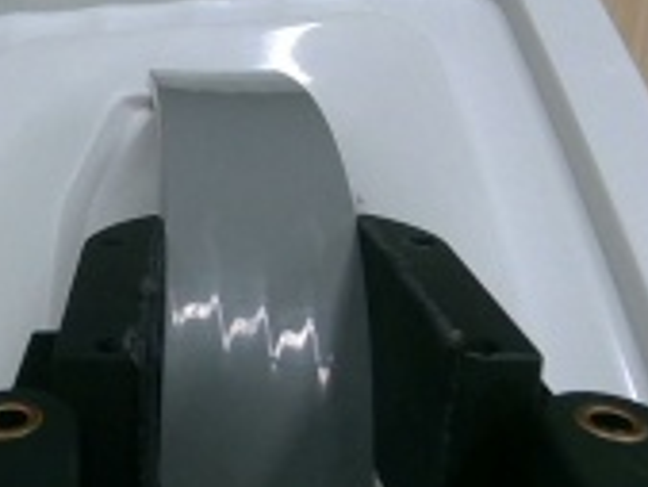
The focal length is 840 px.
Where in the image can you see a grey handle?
(254,289)

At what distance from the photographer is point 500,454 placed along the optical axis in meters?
0.081

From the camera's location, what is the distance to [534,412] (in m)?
0.080

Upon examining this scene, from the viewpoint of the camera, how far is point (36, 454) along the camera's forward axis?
0.064m

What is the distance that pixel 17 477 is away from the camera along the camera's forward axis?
0.201 feet

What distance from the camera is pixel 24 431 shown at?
0.067 meters
